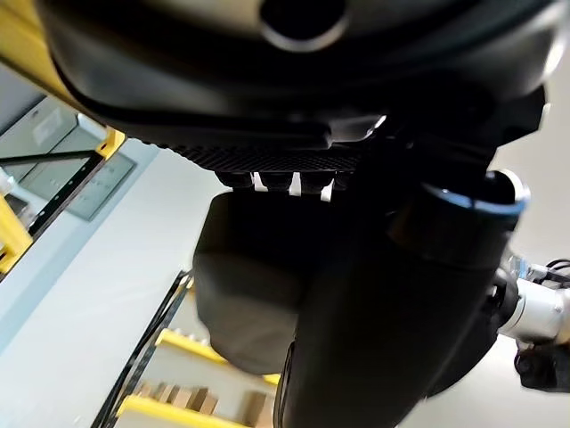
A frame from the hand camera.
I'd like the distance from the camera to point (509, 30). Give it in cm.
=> Around 4.2 cm.
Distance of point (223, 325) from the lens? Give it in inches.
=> Around 5.1 in.
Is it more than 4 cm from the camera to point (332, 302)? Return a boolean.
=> True
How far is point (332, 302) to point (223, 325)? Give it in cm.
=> Around 7.6 cm.
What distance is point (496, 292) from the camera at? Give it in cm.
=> Around 26.7 cm.
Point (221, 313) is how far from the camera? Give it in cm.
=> Around 12.3 cm.
